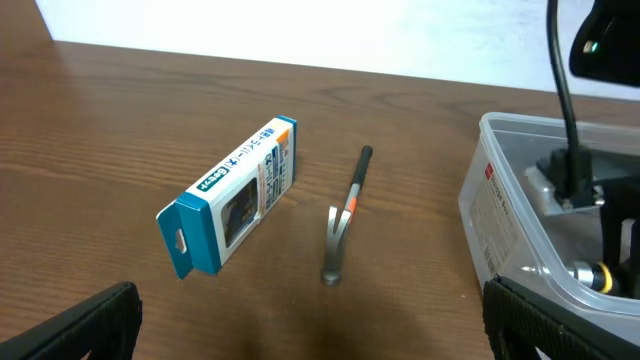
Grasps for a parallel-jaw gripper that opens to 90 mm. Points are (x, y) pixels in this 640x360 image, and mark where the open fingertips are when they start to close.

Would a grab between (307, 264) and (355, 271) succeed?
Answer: No

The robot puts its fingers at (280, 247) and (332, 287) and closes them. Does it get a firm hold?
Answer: No

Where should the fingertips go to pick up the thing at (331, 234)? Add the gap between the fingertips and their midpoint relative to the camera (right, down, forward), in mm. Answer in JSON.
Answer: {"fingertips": [[311, 241], [358, 250]], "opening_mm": 38, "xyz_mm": [10, 51, 255]}

